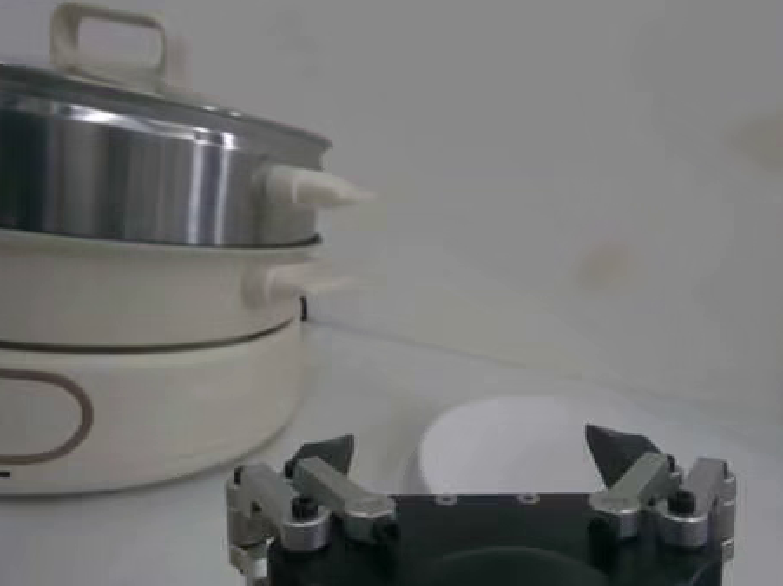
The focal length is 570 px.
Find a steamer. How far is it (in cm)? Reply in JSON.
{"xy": [78, 172], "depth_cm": 27.3}
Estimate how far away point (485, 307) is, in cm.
71.9
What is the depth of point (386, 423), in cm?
49.1
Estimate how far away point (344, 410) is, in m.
0.51
